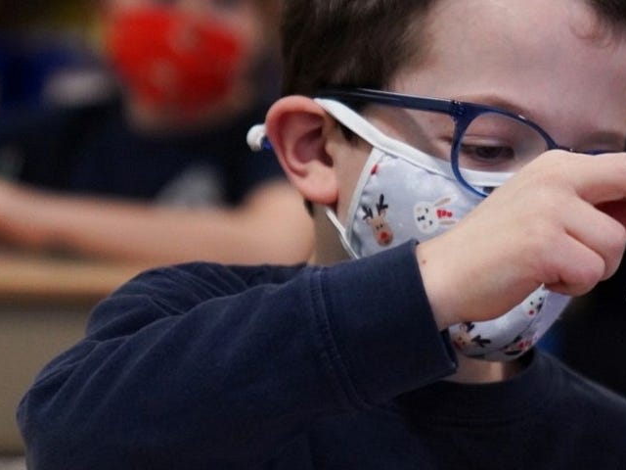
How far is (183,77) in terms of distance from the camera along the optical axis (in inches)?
120

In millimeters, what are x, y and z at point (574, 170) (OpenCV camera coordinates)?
(139, -34, 905)

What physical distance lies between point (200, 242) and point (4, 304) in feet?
1.59

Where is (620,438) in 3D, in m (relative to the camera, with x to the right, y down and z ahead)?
(0.22, 0.14, 1.20)

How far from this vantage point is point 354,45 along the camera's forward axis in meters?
1.16

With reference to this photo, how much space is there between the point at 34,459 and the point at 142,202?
2.14 meters

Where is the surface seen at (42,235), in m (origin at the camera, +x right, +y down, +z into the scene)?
(-0.47, 0.00, 3.02)

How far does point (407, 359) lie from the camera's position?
2.89ft

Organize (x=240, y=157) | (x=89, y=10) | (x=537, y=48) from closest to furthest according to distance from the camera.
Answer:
1. (x=537, y=48)
2. (x=240, y=157)
3. (x=89, y=10)

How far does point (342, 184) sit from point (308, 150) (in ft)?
0.16

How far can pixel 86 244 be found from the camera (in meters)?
2.96

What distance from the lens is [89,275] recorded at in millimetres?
2680

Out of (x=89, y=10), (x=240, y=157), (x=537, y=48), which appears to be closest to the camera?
(x=537, y=48)

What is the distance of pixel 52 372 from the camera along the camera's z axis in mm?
1022

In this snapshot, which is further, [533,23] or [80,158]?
[80,158]

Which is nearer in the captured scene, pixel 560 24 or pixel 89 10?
pixel 560 24

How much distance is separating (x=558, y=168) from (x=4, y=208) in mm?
2262

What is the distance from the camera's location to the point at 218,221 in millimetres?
2897

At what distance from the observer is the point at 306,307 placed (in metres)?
0.90

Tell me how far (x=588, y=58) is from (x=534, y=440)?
26cm

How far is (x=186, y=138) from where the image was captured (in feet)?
10.2

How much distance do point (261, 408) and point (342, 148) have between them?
29cm

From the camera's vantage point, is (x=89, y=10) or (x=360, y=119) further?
(x=89, y=10)
